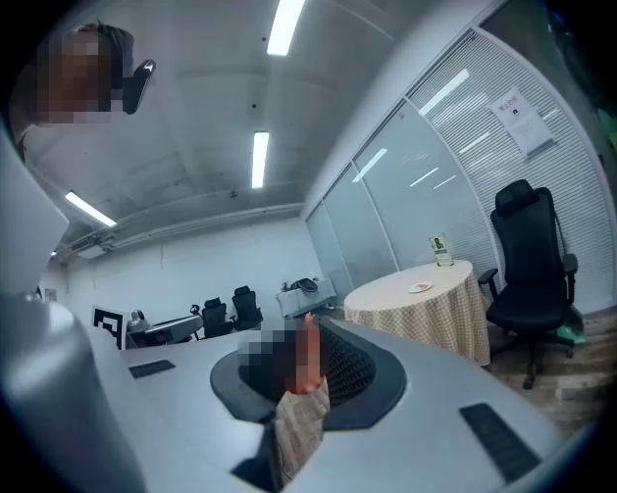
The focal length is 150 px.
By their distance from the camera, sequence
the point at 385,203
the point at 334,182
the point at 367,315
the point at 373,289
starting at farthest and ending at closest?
1. the point at 334,182
2. the point at 385,203
3. the point at 373,289
4. the point at 367,315

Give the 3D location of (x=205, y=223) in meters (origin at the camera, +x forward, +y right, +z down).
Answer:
(2.887, -2.283, -0.500)

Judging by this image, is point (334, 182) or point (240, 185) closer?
point (334, 182)

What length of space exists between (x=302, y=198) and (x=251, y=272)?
2.256 metres

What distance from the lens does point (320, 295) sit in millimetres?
3154

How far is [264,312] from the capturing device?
10.237ft

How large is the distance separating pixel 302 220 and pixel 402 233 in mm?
2854

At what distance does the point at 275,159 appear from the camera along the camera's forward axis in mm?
3000

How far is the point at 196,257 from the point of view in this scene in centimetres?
304.2

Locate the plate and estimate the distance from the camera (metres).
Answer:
[419, 288], 0.727 metres

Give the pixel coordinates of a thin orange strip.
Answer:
[307,355]

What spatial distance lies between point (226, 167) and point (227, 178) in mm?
365

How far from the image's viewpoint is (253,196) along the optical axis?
140.08 inches

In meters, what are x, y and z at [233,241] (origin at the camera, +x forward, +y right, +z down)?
(3.411, -1.828, -0.120)

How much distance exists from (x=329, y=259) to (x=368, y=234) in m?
1.332

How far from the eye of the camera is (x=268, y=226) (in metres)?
3.756

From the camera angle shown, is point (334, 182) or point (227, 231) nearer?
point (334, 182)

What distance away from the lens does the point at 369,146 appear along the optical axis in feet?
5.369

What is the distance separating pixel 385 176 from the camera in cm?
157.7
